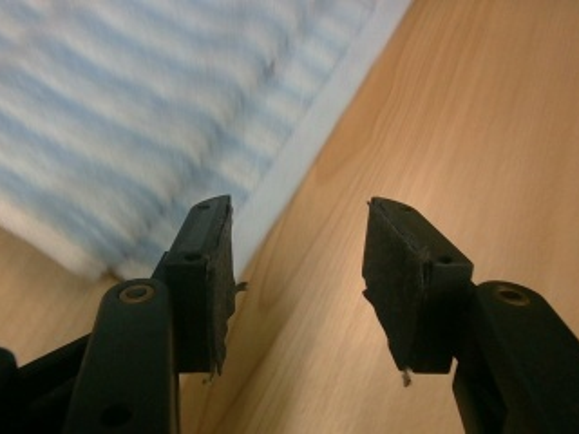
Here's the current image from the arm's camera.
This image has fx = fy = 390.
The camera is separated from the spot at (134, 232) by 14.9 cm.
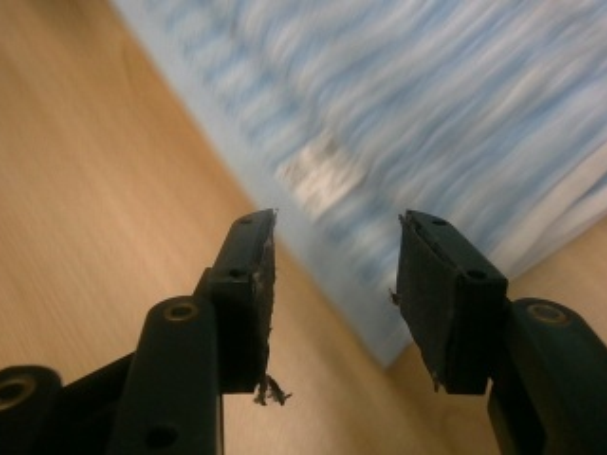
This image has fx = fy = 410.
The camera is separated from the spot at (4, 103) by 19.7 cm.
